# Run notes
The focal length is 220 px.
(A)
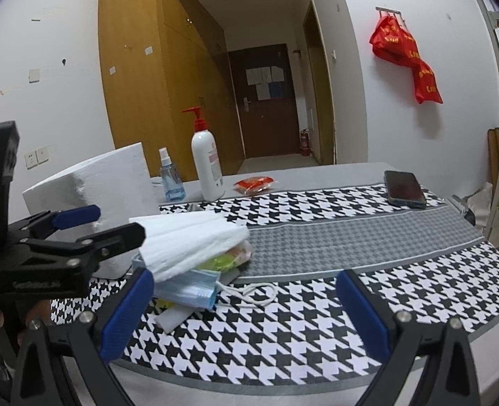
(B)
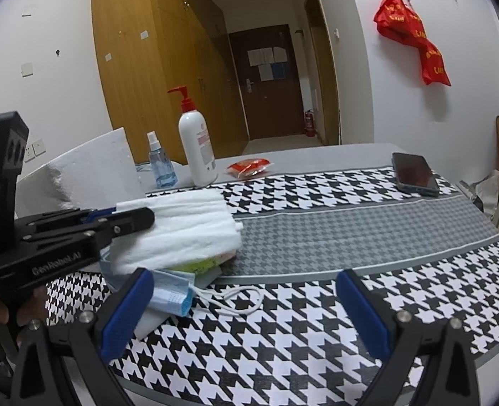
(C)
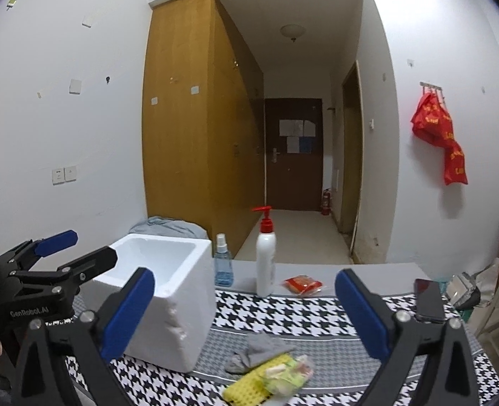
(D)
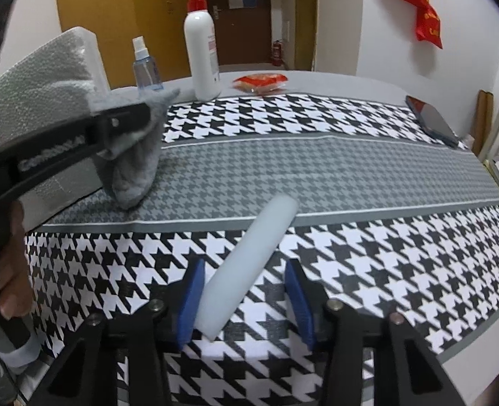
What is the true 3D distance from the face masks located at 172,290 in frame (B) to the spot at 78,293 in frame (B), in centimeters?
About 17.7 cm apart.

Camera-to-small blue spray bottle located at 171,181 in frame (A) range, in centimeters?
48.7 cm from the camera.

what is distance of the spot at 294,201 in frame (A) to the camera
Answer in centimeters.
About 40.2 cm.

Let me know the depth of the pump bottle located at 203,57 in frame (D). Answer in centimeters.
25.3 cm from the camera.

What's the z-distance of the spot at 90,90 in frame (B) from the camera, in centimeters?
115.0 cm or so.

